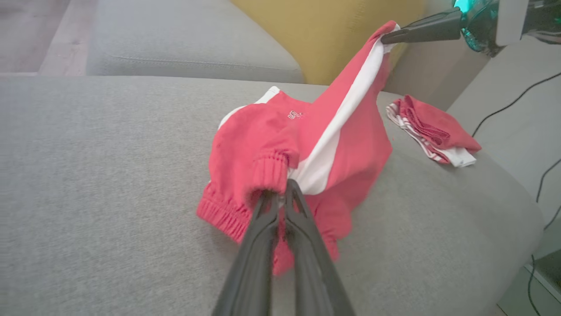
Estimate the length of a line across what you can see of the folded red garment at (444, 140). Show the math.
Actual size: about 18.2 cm
Edge pixels: (401, 98), (469, 165)
Apparent size = sqrt((469 - 401)^2 + (165 - 98)^2) = 95 px
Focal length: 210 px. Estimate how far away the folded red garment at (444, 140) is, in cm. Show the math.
Distance = focal length * actual size / apparent size = 210 * 18.2 / 95 = 40.2 cm
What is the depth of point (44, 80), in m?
0.267
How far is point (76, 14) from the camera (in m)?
1.290
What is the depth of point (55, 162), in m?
0.185
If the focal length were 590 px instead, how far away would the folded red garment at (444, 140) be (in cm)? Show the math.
Distance = focal length * actual size / apparent size = 590 * 18.2 / 95 = 113.0 cm
